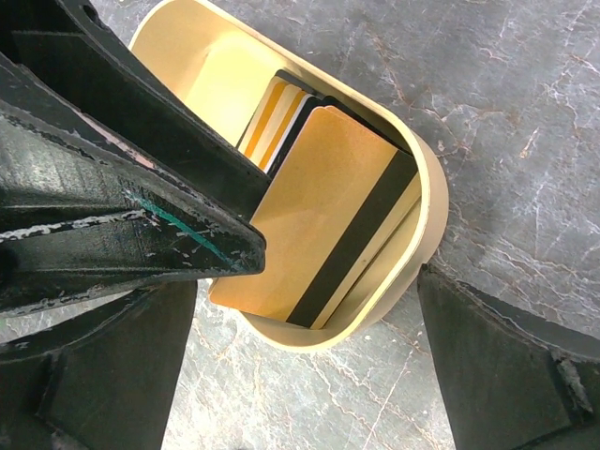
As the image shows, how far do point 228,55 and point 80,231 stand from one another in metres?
0.163

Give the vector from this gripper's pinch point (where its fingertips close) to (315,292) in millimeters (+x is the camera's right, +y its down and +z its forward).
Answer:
(4, 10, 16)

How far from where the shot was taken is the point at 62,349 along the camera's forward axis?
0.073 m

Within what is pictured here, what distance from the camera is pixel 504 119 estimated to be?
0.520 feet

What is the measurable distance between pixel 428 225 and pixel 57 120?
0.108 m

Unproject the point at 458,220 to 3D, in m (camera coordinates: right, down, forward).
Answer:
(0.066, -0.002, 0.167)

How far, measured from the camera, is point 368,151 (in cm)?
14.0

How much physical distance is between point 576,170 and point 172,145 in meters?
0.144

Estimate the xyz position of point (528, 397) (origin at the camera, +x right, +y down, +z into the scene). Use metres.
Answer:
(0.042, 0.032, 0.072)

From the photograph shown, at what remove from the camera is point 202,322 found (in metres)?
0.244

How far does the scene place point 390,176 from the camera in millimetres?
148

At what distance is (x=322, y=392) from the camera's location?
198mm

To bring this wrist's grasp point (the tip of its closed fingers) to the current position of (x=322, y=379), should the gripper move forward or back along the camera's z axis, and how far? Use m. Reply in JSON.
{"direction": "forward", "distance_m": 0.049}

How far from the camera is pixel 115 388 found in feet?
0.287

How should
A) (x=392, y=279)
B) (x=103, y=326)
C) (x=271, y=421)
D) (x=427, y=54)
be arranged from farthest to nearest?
1. (x=271, y=421)
2. (x=427, y=54)
3. (x=392, y=279)
4. (x=103, y=326)

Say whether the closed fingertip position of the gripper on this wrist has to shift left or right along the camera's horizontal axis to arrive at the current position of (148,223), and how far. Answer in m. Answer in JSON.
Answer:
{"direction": "left", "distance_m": 0.042}

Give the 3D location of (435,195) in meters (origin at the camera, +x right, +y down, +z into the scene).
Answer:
(0.047, -0.010, 0.138)

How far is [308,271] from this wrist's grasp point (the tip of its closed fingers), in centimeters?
1.0

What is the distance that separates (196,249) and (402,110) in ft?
0.384

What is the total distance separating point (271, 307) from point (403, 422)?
79 mm

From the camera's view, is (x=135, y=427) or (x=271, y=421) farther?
(x=271, y=421)

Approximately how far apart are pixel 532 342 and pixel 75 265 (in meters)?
0.114

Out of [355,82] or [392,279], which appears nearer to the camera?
[392,279]

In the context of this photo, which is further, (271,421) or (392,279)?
(271,421)

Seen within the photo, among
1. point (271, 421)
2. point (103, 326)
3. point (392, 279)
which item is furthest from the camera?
point (271, 421)

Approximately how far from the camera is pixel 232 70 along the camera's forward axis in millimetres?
233

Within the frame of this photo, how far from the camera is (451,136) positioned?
0.169 metres
